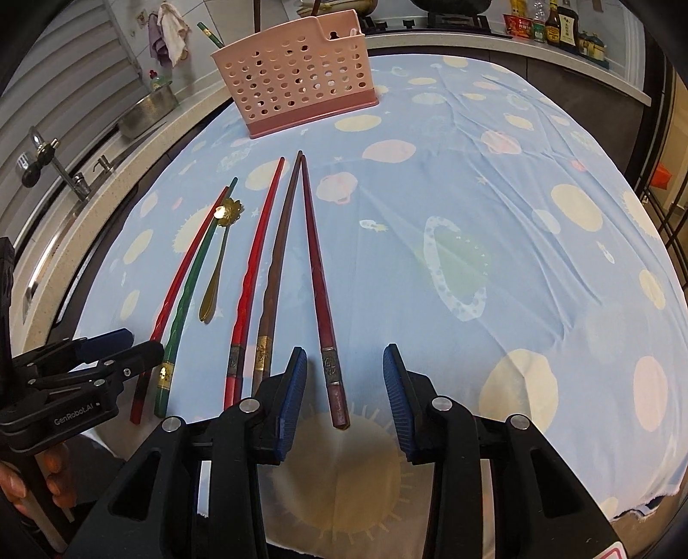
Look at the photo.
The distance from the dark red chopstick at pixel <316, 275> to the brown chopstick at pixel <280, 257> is 33 millimeters.
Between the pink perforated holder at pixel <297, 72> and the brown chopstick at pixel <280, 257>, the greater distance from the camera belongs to the pink perforated holder.
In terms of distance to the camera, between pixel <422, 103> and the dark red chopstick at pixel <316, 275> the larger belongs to pixel <422, 103>.
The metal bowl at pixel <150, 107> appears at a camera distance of 550 millimeters.
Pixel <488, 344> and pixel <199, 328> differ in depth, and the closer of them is pixel <488, 344>.
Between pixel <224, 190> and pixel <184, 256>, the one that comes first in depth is pixel <184, 256>.
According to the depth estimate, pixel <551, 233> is 136 millimeters from the camera.
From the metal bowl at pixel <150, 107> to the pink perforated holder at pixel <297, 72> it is 752 millimeters.
